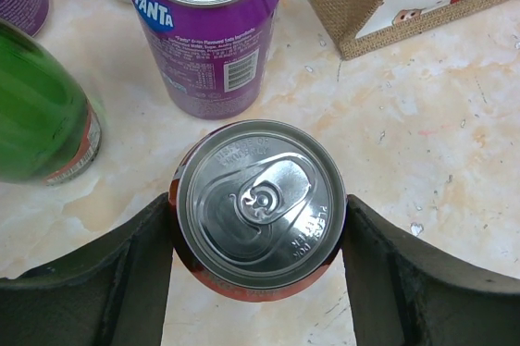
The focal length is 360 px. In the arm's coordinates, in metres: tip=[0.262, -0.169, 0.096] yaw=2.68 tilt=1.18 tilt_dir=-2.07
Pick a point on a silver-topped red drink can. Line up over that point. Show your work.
Silver-topped red drink can: at (258, 195)
Going straight down, the gripper lands at: (260, 204)
Gap right in the image: about -0.002 m
Gap up in the image: about -0.002 m
Image right, in the arm's axes = (cos(yaw), sin(yaw)) = (cos(2.68), sin(2.68)) = (-0.895, 0.445)
Image up, in the arm's axes = (-sin(yaw), cos(yaw)) = (-0.445, -0.895)
Move = gap right * image right + gap up * image up = -0.002 * (-0.895, 0.445) + (-0.002) * (-0.445, -0.895) = (0.003, 0.001) m
New position = tip + move = (0.262, -0.169) + (0.003, 0.001) = (0.265, -0.168) m
Distance to move = sqrt(0.003^2 + 0.001^2) = 0.003 m
Already lined up (within 0.02 m)? 0.003 < 0.02, so yes
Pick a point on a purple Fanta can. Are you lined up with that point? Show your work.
Purple Fanta can: at (208, 18)
Going straight down, the gripper lands at: (260, 204)
Gap right in the image: about -0.022 m
Gap up in the image: about 0.066 m
Image right, in the arm's axes = (cos(yaw), sin(yaw)) = (cos(2.68), sin(2.68)) = (-0.895, 0.445)
Image up, in the arm's axes = (-sin(yaw), cos(yaw)) = (-0.445, -0.895)
Move = gap right * image right + gap up * image up = -0.022 * (-0.895, 0.445) + 0.066 * (-0.445, -0.895) = (-0.010, -0.069) m
New position = tip + move = (0.262, -0.169) + (-0.010, -0.069) = (0.252, -0.238) m
Distance to move = sqrt((-0.010)^2 + (-0.069)^2) = 0.070 m
Lined up (within 0.02 m)? 0.070 >= 0.02, so no
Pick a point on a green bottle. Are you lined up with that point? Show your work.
Green bottle: at (13, 92)
Going straight down, the gripper lands at: (260, 204)
Gap right in the image: about -0.098 m
Gap up in the image: about 0.040 m
Image right, in the arm's axes = (cos(yaw), sin(yaw)) = (cos(2.68), sin(2.68)) = (-0.895, 0.445)
Image up, in the arm's axes = (-sin(yaw), cos(yaw)) = (-0.445, -0.895)
Move = gap right * image right + gap up * image up = -0.098 * (-0.895, 0.445) + 0.040 * (-0.445, -0.895) = (0.070, -0.079) m
New position = tip + move = (0.262, -0.169) + (0.070, -0.079) = (0.332, -0.248) m
Distance to move = sqrt(0.070^2 + (-0.079)^2) = 0.106 m
Lined up (within 0.02 m)? 0.106 >= 0.02, so no
